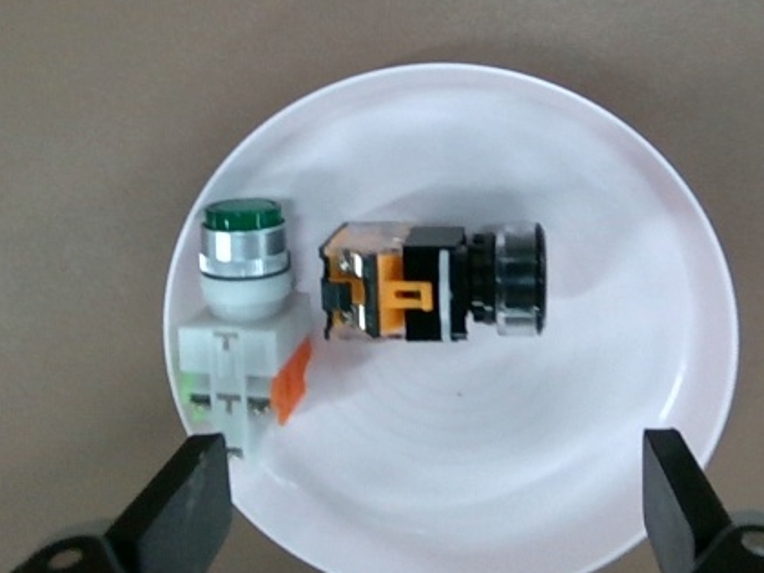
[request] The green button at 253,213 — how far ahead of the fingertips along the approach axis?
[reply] 5.6 cm
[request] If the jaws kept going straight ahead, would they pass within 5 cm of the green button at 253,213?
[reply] No
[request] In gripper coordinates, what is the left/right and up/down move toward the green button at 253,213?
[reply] 5.8 cm to the left, 4.6 cm up
